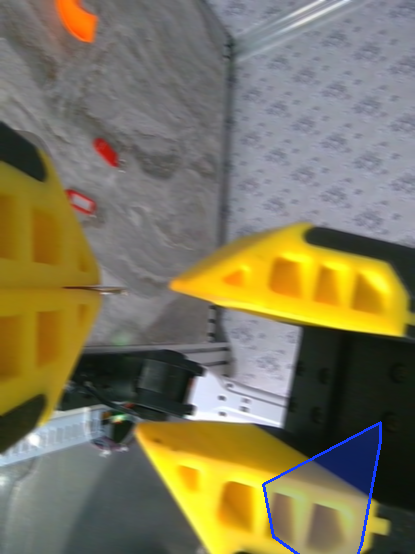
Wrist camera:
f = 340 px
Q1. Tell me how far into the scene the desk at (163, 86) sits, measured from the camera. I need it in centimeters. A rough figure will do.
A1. 61 centimeters.

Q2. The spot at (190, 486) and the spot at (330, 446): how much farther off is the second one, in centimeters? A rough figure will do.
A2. 4 centimeters.

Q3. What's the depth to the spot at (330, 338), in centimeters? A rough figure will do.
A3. 14 centimeters.

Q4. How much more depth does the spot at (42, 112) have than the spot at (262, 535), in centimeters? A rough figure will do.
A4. 34 centimeters.

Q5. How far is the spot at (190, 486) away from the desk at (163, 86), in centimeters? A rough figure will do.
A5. 67 centimeters.

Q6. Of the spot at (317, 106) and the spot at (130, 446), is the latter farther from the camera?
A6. Nope.

